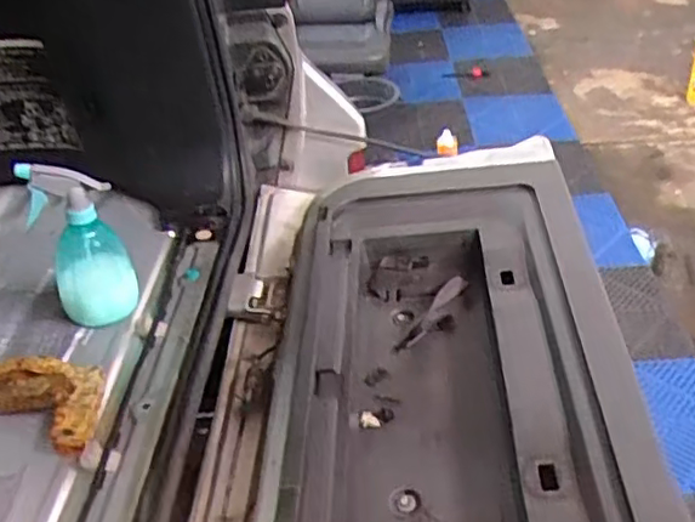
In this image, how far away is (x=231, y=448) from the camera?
2.532 feet

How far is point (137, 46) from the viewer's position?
90.4cm

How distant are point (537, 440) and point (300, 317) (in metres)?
0.297

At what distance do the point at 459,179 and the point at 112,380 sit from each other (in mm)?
510

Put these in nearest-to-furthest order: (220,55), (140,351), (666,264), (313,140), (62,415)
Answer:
1. (62,415)
2. (140,351)
3. (220,55)
4. (313,140)
5. (666,264)

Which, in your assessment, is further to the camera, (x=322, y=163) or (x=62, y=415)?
(x=322, y=163)

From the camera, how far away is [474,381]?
0.793 meters

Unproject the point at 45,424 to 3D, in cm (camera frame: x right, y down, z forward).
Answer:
(-28.9, 15.6, 71.4)

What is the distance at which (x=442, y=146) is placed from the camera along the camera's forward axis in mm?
2229

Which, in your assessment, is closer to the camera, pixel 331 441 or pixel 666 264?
pixel 331 441

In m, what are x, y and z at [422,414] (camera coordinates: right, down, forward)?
(0.078, 0.159, 0.761)

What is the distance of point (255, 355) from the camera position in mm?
840

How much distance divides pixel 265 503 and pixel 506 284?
0.371 metres

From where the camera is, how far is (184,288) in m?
0.896

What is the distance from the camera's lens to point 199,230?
969mm

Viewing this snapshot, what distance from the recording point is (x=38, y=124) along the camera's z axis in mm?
1050

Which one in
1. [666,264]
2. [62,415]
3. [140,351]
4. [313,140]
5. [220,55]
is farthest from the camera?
[666,264]

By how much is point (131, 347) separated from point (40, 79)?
42.8 centimetres

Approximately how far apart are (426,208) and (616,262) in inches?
56.37

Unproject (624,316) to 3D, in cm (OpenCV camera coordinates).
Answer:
(73.9, 14.7, 195.1)

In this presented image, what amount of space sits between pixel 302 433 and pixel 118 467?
172 millimetres

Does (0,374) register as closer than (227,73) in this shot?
Yes

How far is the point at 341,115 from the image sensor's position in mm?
1073
